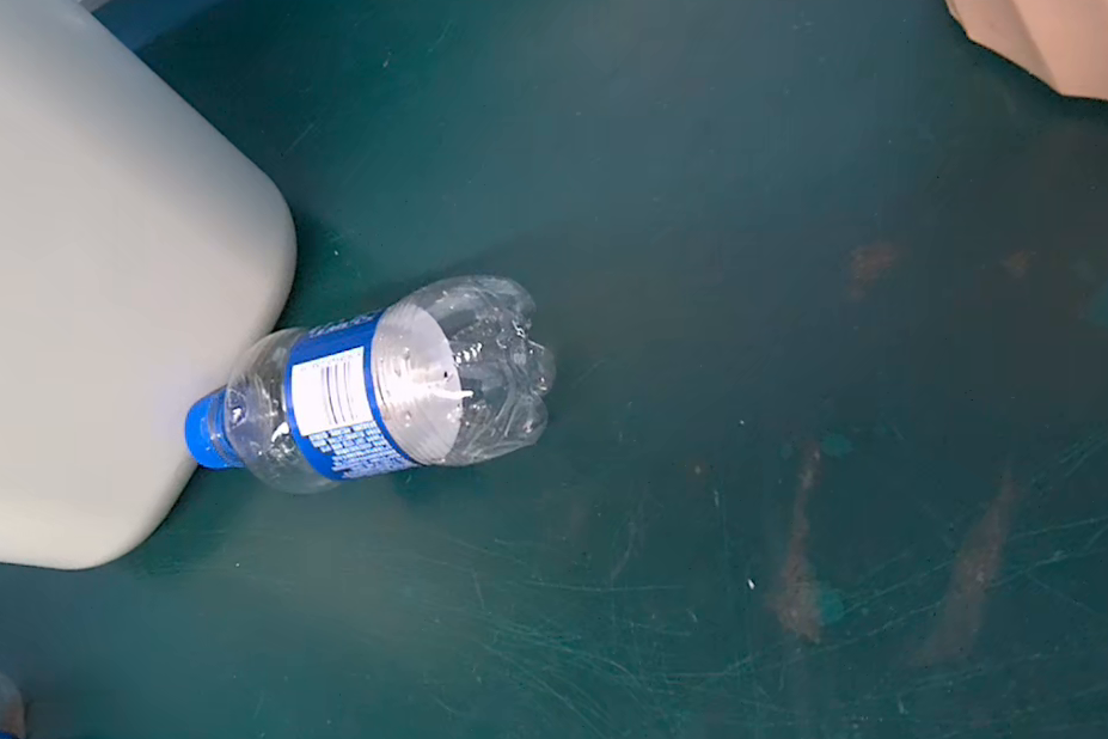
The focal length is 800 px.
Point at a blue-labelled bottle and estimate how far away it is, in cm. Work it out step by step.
Pixel: (418, 383)
Edges: (345, 322), (391, 470)
Span in pixels = sqrt((391 - 345)^2 + (470 - 322)^2) = 155 px
Actual span ≈ 5.2 cm
Distance = focal length * actual span / span in pixels = 800 * 5.2 / 155 = 26.8 cm
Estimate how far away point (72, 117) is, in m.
0.275
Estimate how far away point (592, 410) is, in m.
0.296
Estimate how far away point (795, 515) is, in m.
0.250
